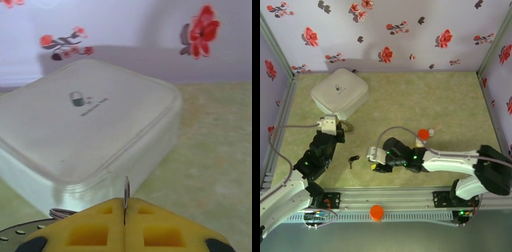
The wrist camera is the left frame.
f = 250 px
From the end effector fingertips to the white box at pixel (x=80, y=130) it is 23.4cm.
